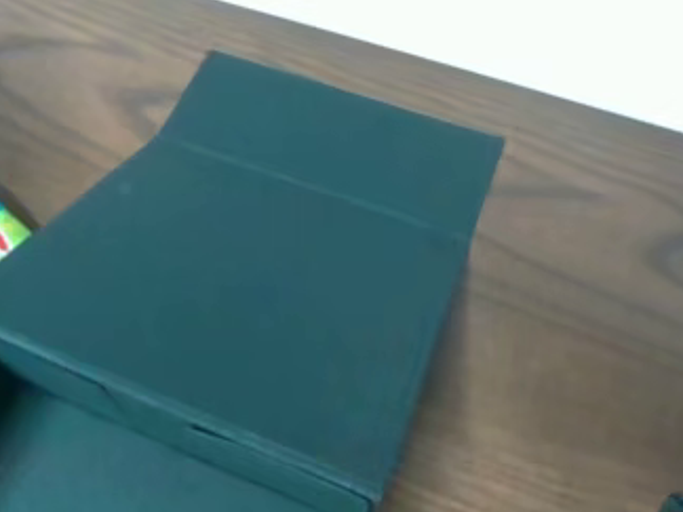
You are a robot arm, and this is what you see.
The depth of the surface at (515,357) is 36 cm.
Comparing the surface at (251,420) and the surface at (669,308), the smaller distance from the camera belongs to the surface at (251,420).
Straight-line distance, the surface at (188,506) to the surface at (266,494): 4 cm.
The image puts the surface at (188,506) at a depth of 32 cm.
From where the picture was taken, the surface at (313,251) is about 37 cm away.
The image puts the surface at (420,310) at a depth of 34 cm.
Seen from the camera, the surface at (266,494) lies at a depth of 32 cm.
